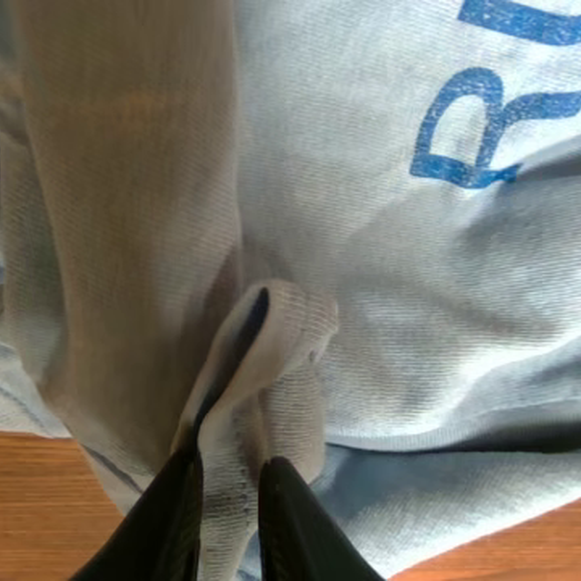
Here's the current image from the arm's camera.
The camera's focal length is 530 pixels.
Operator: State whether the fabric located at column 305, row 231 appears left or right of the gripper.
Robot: right
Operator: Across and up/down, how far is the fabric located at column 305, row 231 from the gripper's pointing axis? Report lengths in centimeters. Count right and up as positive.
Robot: 1.9, 2.7
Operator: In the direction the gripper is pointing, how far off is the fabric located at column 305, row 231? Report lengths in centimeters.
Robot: 5.7
